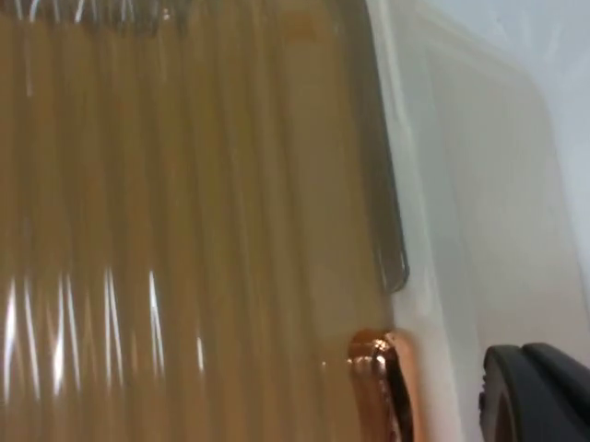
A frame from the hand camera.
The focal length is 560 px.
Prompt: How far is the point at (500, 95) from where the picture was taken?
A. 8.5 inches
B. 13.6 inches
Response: A. 8.5 inches

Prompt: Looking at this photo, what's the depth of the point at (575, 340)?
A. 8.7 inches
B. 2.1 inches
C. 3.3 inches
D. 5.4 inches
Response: A. 8.7 inches

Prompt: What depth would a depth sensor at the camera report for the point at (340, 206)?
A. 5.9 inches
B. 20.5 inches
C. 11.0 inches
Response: A. 5.9 inches

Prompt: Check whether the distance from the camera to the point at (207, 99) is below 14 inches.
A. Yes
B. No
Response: A. Yes

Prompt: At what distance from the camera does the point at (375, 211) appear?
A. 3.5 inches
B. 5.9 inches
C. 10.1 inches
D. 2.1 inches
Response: B. 5.9 inches

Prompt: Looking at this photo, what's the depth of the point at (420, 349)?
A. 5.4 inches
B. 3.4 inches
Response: A. 5.4 inches

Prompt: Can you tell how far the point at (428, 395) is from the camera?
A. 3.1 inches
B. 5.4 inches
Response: B. 5.4 inches

